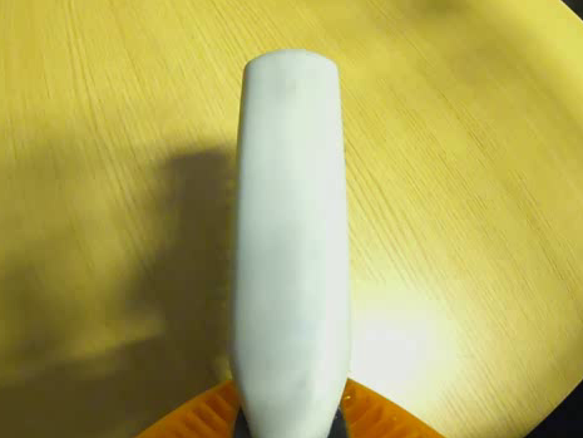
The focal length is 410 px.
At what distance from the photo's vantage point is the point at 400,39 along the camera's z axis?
0.23m

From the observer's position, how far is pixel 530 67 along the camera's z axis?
10.08 inches

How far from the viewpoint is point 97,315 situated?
157 mm

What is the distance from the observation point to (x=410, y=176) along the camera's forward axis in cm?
20.6

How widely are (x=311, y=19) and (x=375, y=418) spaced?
244mm

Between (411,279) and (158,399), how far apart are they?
13.5 centimetres

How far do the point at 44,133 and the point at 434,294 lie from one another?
0.22 m

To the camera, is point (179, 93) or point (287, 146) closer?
point (287, 146)

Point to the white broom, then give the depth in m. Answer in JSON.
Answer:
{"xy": [294, 239], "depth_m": 0.102}

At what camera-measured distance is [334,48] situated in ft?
0.73

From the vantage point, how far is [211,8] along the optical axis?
0.21 metres

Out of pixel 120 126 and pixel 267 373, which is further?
pixel 120 126

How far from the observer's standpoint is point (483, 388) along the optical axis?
18.2cm

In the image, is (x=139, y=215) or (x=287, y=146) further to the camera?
(x=139, y=215)

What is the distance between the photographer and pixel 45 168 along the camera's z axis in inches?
6.60

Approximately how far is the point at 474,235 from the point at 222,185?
5.40 inches

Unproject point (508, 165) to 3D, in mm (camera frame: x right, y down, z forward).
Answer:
(136, -36, 222)

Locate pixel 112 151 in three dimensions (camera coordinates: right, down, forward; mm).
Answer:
(-86, -36, 176)
